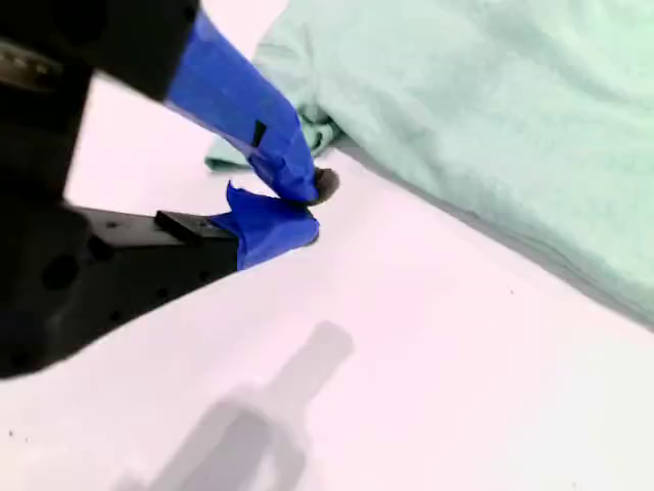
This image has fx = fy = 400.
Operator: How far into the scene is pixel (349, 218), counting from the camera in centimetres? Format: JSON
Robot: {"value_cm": 16.2}
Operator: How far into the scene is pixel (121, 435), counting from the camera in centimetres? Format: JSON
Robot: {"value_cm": 15.0}
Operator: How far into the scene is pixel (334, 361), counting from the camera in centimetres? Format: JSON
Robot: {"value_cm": 13.3}
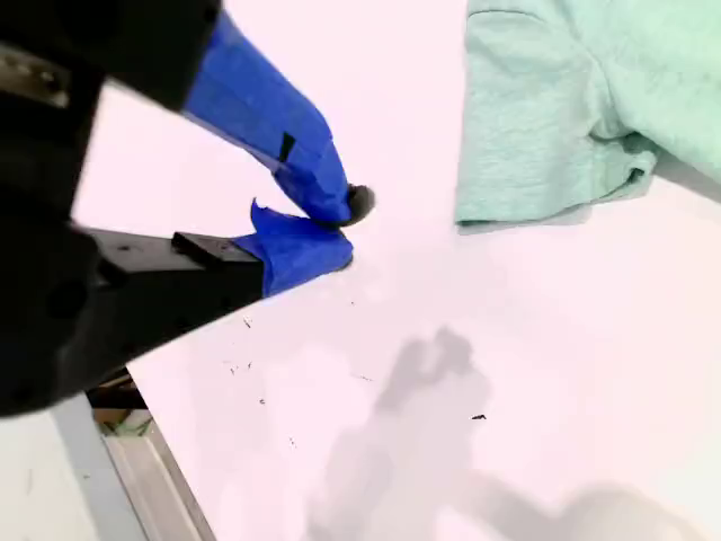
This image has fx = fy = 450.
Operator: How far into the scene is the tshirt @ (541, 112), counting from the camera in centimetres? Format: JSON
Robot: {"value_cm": 16.0}
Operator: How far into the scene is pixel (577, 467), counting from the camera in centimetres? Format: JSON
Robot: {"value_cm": 13.2}
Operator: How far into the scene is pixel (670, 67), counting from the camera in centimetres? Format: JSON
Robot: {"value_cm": 13.2}
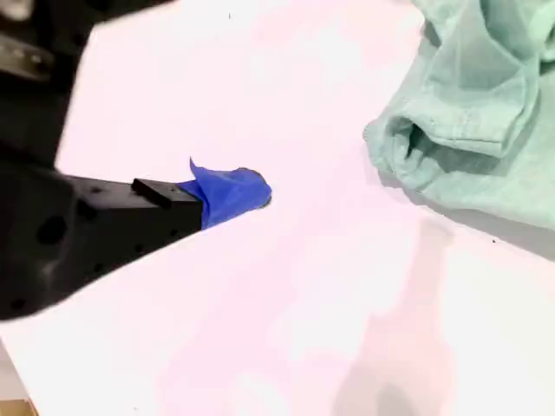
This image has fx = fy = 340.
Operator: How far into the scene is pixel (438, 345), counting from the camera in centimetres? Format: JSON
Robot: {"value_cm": 13.8}
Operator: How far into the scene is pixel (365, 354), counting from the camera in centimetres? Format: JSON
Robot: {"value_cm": 15.8}
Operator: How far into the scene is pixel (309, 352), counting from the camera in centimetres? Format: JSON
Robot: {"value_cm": 17.8}
